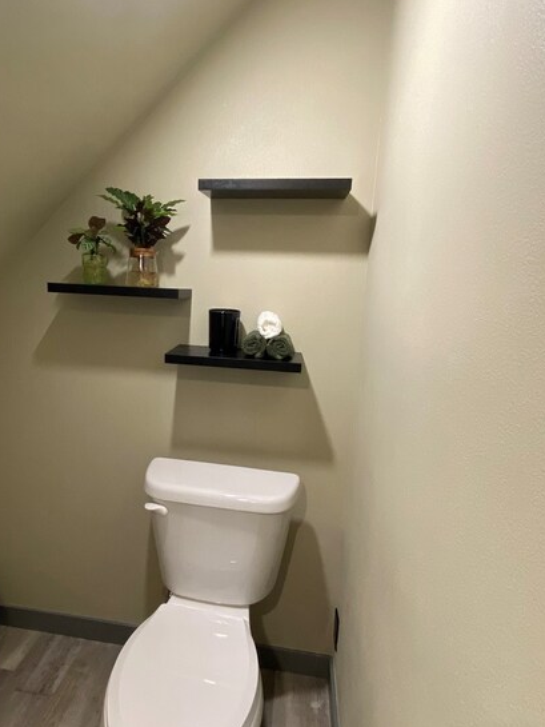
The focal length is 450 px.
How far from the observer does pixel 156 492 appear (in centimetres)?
129

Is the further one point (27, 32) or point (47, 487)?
point (47, 487)

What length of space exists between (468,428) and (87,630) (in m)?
1.75

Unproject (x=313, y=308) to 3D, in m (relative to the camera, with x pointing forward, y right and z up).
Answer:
(1.42, 0.12, 0.17)

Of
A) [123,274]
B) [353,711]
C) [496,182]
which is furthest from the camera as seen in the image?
[123,274]

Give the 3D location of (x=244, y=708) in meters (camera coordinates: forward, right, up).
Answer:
(1.00, -0.07, -0.78)

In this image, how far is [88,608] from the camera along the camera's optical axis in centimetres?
167

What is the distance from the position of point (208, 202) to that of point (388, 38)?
0.65 m

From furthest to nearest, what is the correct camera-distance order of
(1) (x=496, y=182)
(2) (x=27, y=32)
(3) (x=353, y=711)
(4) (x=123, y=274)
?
(4) (x=123, y=274) > (3) (x=353, y=711) > (2) (x=27, y=32) > (1) (x=496, y=182)

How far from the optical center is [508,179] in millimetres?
521

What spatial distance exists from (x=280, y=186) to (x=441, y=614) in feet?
3.45

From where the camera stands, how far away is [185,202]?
1385mm

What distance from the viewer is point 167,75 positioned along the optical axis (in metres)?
1.30

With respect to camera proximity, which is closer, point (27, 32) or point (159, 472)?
point (27, 32)

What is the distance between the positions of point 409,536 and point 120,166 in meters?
1.29

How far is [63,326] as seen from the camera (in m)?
1.46

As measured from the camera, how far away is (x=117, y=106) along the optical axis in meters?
1.25

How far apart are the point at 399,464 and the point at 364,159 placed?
0.91 meters

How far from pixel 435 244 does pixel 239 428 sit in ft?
3.00

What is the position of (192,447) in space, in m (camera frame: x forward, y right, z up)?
(1.51, -0.28, -0.29)

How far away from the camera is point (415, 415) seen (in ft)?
2.61

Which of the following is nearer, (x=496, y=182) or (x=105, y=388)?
(x=496, y=182)

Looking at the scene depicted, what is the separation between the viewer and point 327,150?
4.43 feet
